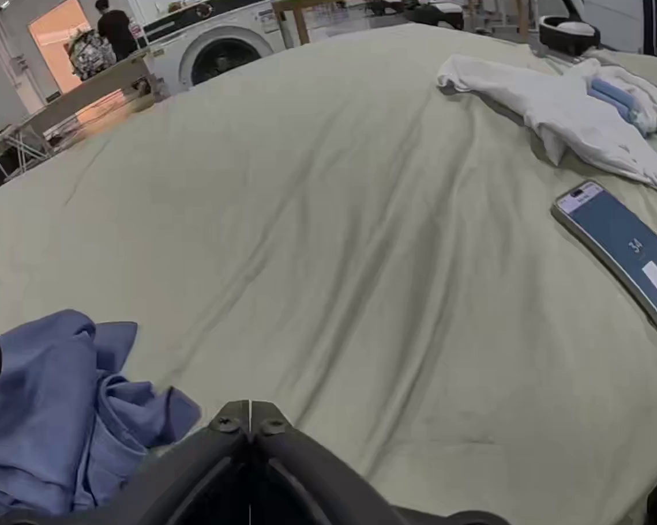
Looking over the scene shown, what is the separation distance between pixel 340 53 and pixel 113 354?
79.2 cm

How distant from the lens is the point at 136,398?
180 millimetres

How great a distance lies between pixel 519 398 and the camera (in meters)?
0.161

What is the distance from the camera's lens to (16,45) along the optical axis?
3.060 metres

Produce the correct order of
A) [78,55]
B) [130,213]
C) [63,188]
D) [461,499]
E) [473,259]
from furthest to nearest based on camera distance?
[78,55] > [63,188] > [130,213] > [473,259] > [461,499]

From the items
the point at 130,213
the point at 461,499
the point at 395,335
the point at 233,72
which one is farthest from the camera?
the point at 233,72

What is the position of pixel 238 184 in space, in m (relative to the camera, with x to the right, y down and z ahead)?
(-0.099, -0.089, 0.352)

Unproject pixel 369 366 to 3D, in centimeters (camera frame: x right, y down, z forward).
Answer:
(2.6, 6.2, 19.1)

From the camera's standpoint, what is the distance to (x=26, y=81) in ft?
11.261

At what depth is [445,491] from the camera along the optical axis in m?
0.137

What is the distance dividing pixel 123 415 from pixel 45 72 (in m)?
6.964

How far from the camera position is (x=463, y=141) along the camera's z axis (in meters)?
0.328

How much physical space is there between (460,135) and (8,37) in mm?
7226

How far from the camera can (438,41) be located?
67.2 cm

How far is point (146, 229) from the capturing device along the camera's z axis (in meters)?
0.329

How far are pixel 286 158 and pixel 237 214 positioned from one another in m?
0.103

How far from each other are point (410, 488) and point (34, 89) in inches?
277.32

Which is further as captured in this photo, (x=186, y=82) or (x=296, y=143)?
(x=186, y=82)

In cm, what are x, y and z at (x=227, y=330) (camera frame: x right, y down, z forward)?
(-7.1, 4.9, 22.4)

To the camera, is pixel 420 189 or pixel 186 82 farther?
pixel 186 82

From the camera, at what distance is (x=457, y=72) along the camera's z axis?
0.429 metres

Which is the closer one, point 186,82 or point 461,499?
point 461,499

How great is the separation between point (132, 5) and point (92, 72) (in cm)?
504.7
